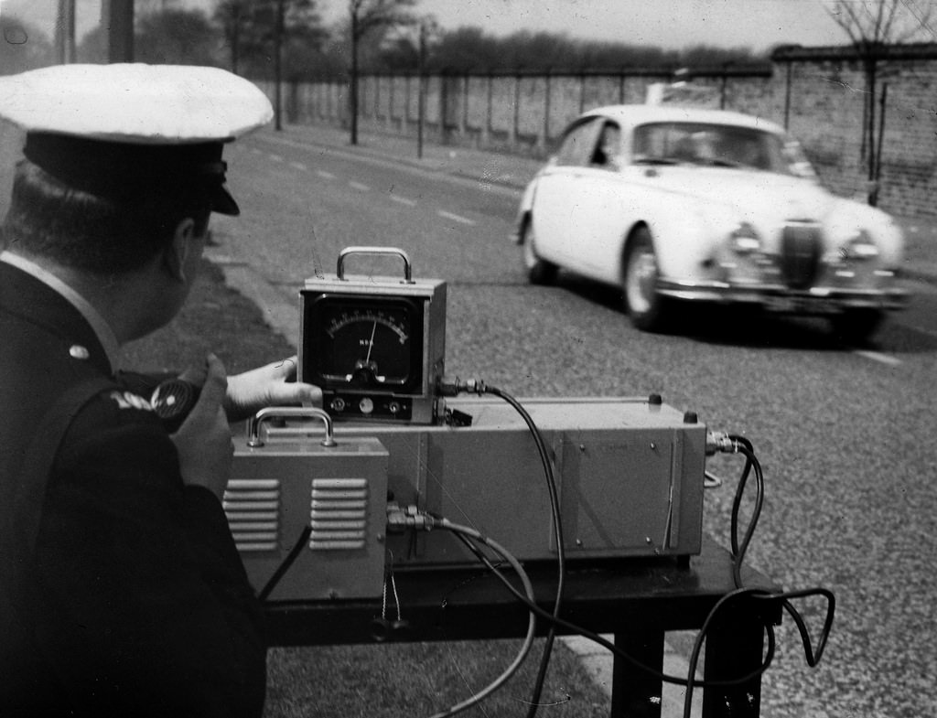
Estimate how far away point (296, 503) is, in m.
1.820
